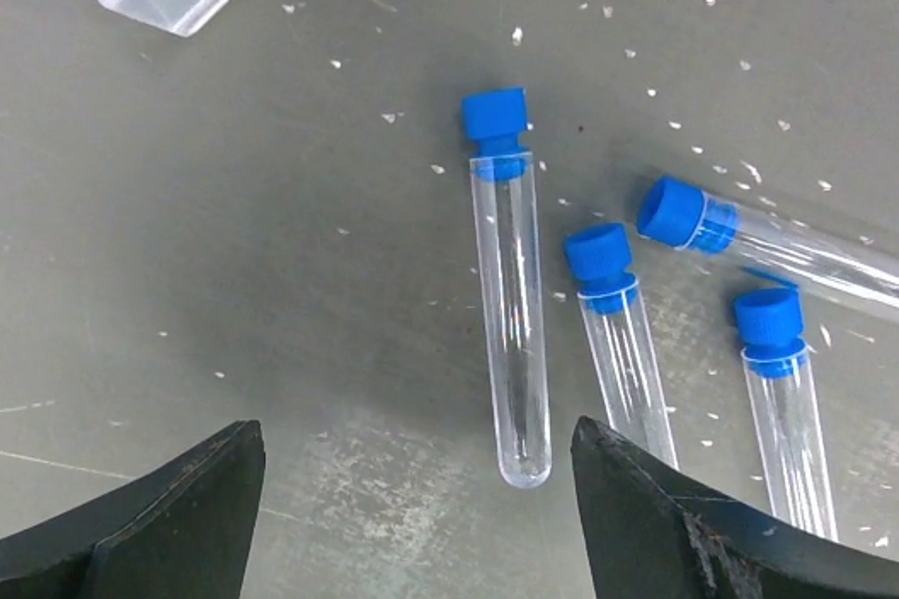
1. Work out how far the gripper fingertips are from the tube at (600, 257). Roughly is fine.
About 56 millimetres from the tube at (600, 257).
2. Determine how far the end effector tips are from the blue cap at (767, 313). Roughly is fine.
Around 79 millimetres to the blue cap at (767, 313).
